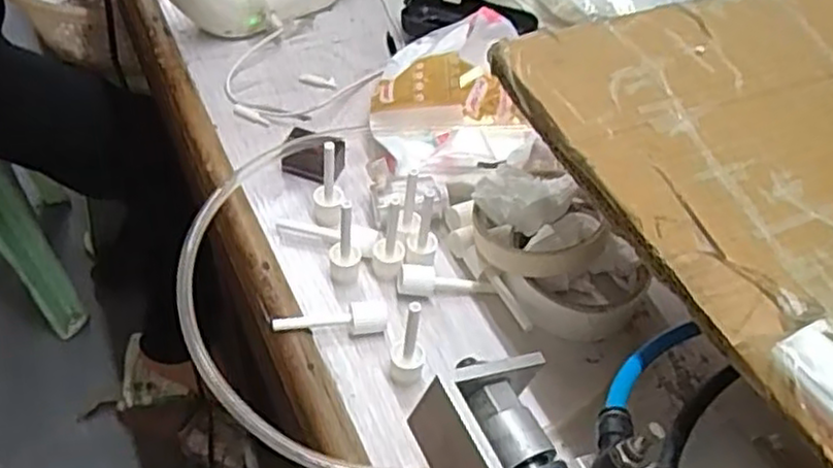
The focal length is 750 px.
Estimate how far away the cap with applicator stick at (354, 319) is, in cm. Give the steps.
Endpoints: (271, 326), (387, 316)
Actual span ≈ 6.8 cm
Span in pixels = √((387 − 271)² + (326 − 316)²) = 116 px
Depth = focal length × actual span ÷ span in pixels = 750 × 6.8 ÷ 116 = 44.0 cm
